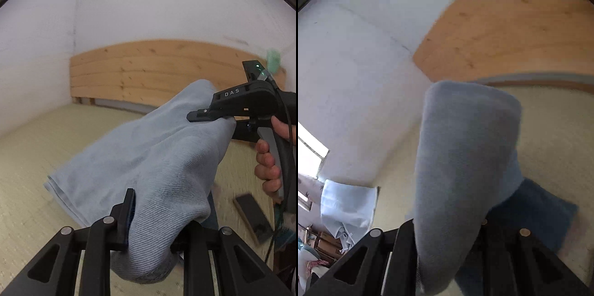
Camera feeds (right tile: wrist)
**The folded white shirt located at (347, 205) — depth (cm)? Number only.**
85.9

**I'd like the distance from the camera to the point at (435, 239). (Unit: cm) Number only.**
6.1

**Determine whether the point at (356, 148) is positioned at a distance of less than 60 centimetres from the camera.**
nope

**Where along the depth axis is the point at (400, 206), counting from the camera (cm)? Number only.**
61.3

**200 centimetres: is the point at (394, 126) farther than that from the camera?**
nope

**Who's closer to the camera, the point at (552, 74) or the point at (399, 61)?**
point at (552, 74)

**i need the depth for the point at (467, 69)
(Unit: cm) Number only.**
68.8

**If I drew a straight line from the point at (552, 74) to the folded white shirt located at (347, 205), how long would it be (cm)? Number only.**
145.0

